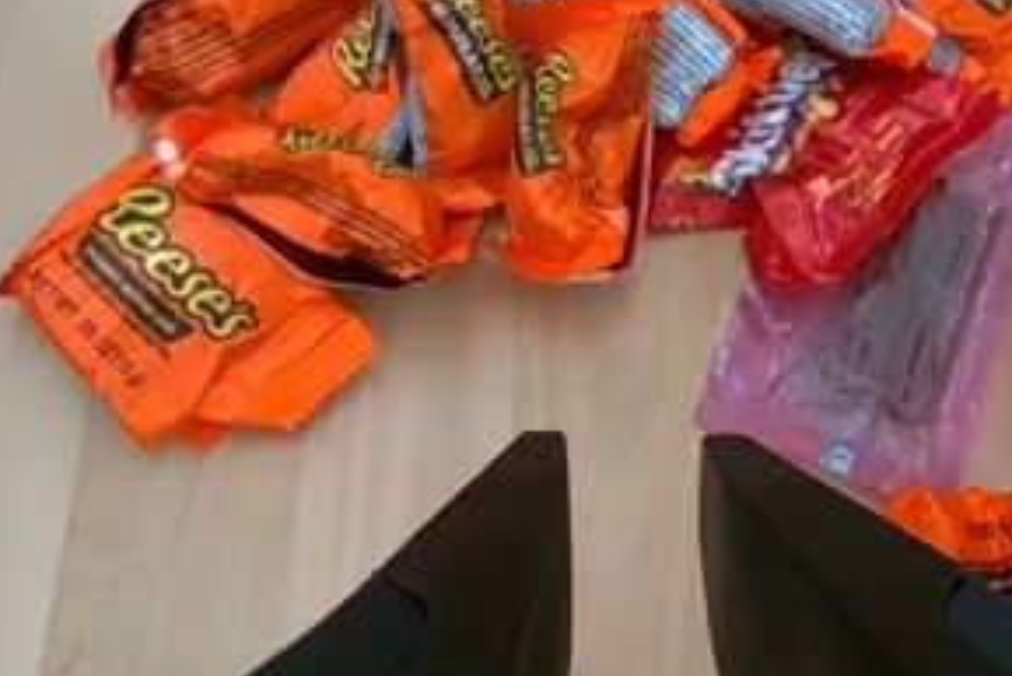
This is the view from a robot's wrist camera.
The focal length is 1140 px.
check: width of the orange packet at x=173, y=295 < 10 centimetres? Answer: yes
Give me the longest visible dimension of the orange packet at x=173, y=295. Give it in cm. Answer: Probably 7.1 centimetres.
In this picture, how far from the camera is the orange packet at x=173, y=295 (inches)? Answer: The orange packet at x=173, y=295 sits about 9.6 inches away.
